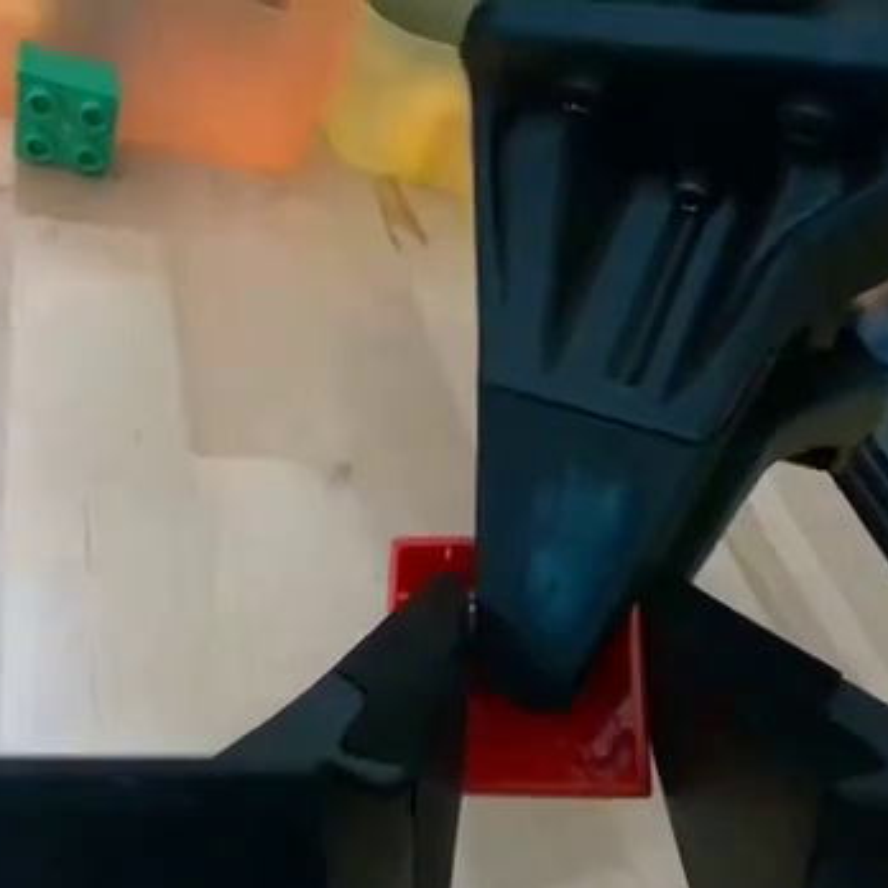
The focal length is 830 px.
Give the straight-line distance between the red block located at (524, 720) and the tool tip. approx. 1.7 centimetres
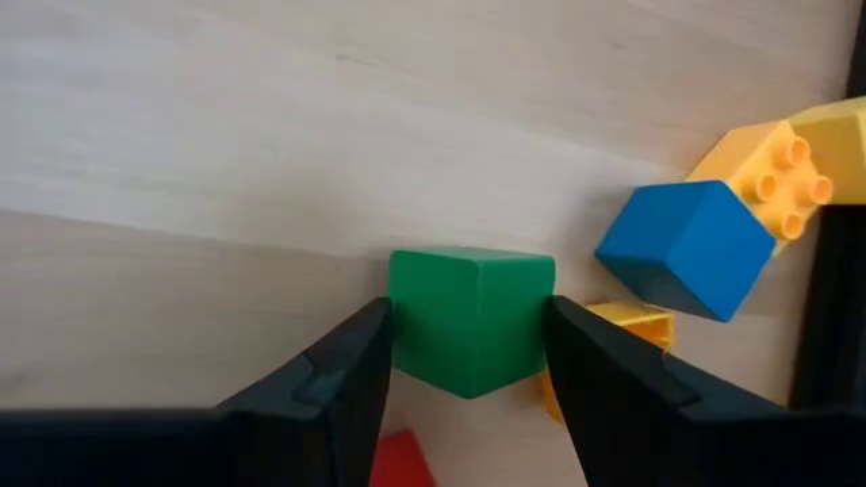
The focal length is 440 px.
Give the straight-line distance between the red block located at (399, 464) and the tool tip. approx. 4.5 centimetres
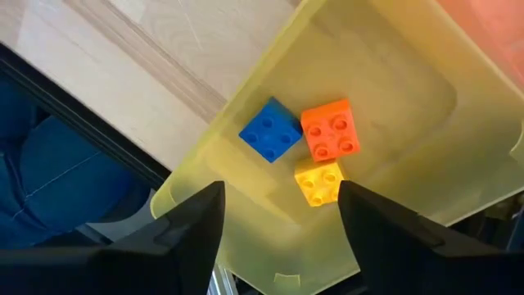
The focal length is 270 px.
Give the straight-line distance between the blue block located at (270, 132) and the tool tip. approx. 7.2 centimetres
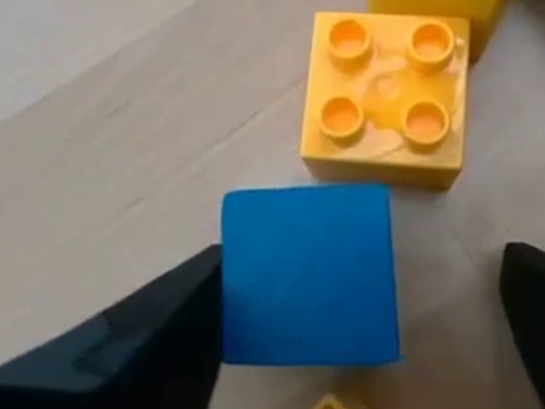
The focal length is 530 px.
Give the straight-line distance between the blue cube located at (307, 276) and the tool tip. approx. 2.2 centimetres
